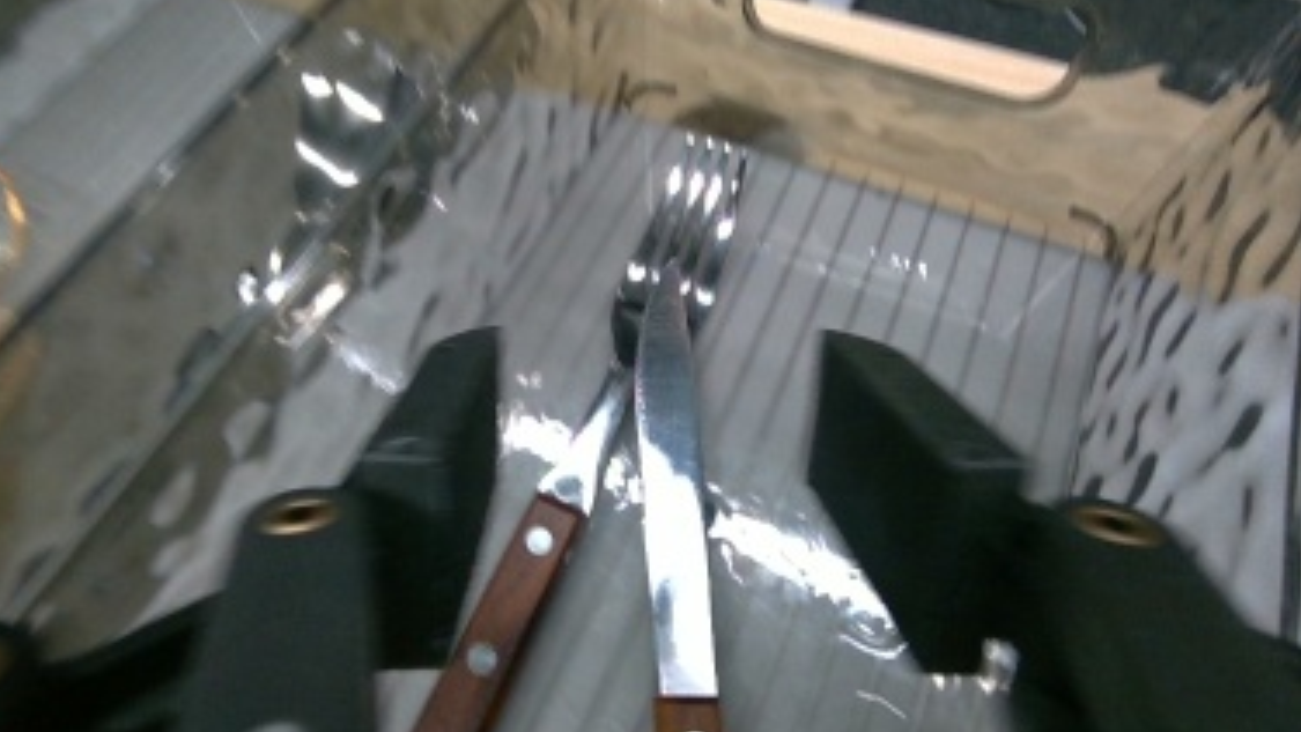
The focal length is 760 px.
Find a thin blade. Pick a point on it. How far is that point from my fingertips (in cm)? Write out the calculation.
Where the fingertips would meet: pixel (642, 374), depth ≈ 11.2 cm
Thin blade: pixel (671, 473), depth ≈ 17.9 cm
Forward = object depth - fingertip depth = 17.9 - 11.2 = 6.7 cm
Right of the fingertips ≈ 1.2 cm
Down from the fingertips ≈ 2.8 cm
Straight-line distance = √(forward² + right² + down²) = √(6.7² + 1.2² + 2.8²) = 7.4 cm
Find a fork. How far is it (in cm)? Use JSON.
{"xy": [692, 223], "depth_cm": 22.0}
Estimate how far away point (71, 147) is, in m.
0.252
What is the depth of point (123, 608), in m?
0.121
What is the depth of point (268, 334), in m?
0.131
